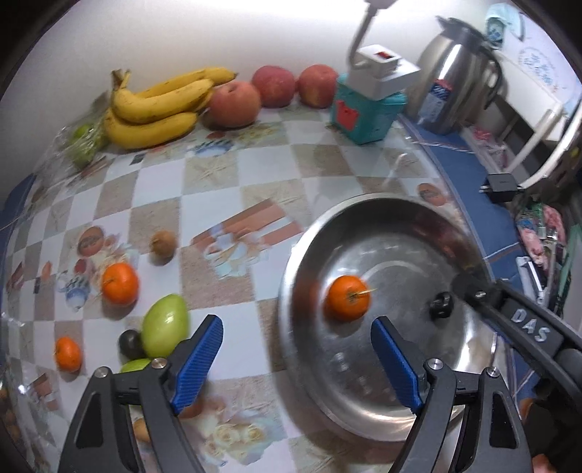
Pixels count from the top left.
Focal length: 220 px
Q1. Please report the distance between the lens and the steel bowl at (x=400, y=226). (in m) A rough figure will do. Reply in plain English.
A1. About 0.22 meters from the camera.

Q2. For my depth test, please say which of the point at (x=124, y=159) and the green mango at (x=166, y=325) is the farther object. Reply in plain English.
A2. The point at (x=124, y=159), it's more distant.

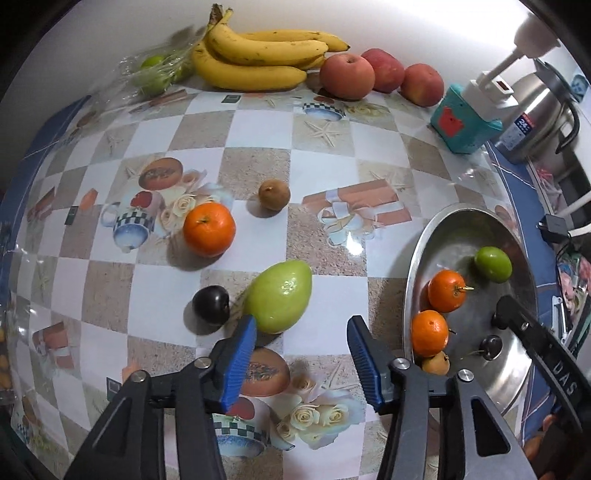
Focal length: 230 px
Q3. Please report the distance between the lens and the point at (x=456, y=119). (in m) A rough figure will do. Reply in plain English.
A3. About 0.21 meters from the camera.

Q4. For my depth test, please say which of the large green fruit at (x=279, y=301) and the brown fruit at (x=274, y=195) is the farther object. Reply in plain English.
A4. The brown fruit, it's more distant.

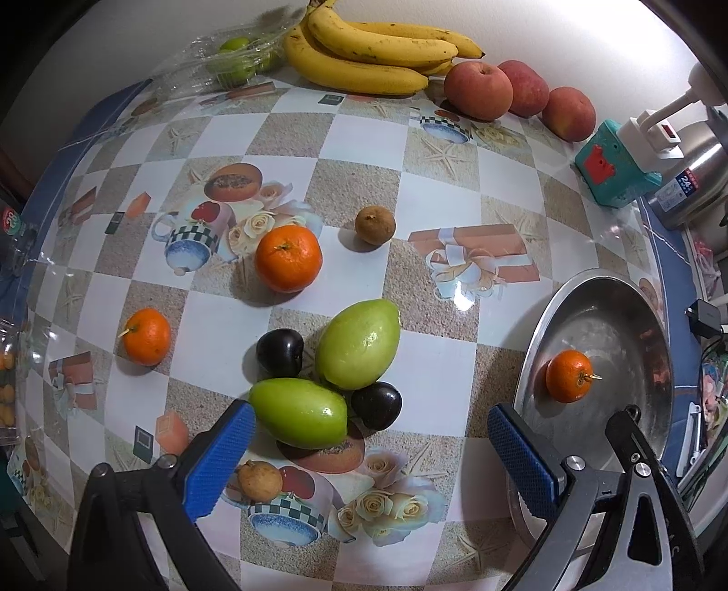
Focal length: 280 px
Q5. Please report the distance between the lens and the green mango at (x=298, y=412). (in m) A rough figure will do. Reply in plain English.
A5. About 0.13 meters from the camera.

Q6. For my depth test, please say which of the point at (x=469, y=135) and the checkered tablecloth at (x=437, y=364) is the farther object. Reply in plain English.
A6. The point at (x=469, y=135), it's more distant.

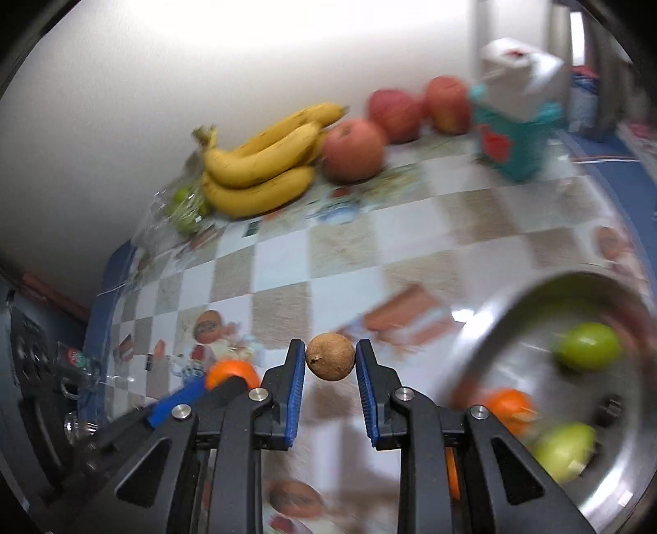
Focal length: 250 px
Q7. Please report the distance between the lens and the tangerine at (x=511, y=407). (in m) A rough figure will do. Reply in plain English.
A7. About 0.10 meters from the camera.

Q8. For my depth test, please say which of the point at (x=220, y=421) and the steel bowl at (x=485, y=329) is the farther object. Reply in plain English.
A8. The steel bowl at (x=485, y=329), it's more distant.

